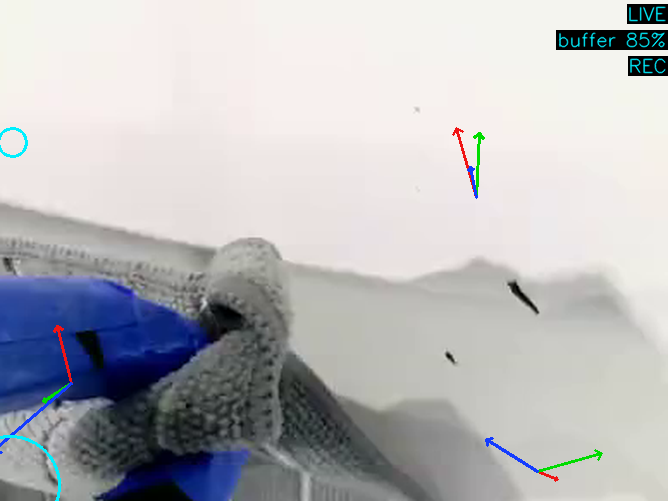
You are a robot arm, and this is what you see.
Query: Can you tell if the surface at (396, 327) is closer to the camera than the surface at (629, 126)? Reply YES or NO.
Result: NO
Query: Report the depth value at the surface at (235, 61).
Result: 164 mm
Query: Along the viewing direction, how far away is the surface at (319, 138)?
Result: 159 mm
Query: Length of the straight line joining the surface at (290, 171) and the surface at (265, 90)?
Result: 17 mm
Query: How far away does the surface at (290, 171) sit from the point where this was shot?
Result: 163 mm
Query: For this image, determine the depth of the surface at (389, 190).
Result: 155 mm
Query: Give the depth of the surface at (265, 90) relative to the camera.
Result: 162 mm
